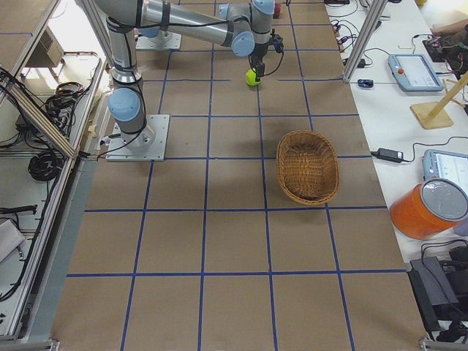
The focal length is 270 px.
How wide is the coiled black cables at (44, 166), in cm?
20.3
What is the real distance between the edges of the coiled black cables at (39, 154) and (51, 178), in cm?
24.0
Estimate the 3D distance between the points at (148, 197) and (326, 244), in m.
0.711
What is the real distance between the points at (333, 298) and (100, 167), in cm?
104.0
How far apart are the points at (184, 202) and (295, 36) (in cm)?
121.0
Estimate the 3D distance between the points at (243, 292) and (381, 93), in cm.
126.3
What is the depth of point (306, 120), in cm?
128.4
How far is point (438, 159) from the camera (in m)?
1.224
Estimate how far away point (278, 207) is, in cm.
106.7
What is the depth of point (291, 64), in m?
1.488
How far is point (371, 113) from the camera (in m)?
1.402
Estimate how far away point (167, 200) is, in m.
1.087
